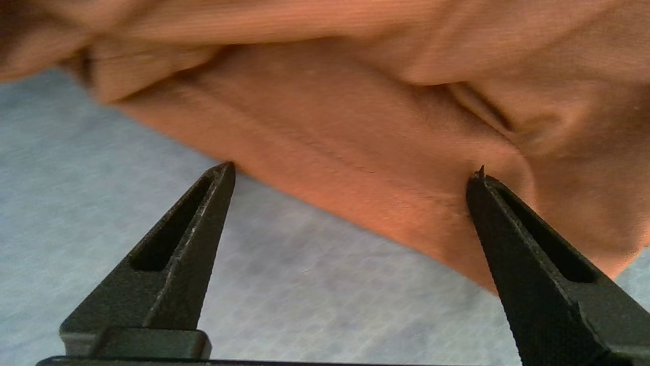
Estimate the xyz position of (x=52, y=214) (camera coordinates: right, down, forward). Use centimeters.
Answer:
(-9.9, 0.9, 11.9)

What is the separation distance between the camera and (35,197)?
0.385ft

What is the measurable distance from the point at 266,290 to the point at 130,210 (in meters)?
0.064

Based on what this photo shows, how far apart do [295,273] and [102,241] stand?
0.251 ft

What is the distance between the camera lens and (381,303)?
0.153 meters

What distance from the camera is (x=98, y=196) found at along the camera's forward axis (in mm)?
121

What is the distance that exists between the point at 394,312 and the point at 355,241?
0.132 feet

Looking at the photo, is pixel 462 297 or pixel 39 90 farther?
pixel 462 297

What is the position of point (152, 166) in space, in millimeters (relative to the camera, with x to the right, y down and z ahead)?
(-65, -8, 124)

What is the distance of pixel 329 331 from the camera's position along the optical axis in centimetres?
15.2

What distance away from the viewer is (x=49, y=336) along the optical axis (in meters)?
0.130

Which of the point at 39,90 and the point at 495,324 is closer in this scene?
the point at 39,90

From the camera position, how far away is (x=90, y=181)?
120 mm

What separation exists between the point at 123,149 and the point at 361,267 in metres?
0.107

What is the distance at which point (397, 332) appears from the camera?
6.16 inches

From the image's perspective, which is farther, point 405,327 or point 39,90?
point 405,327

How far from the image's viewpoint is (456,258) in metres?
0.136

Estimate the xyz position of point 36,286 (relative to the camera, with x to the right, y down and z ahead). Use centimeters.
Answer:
(-10.9, 3.7, 12.4)

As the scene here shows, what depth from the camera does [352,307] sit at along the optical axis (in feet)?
0.499

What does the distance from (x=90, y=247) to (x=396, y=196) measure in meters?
0.118

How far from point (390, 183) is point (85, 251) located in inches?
4.67
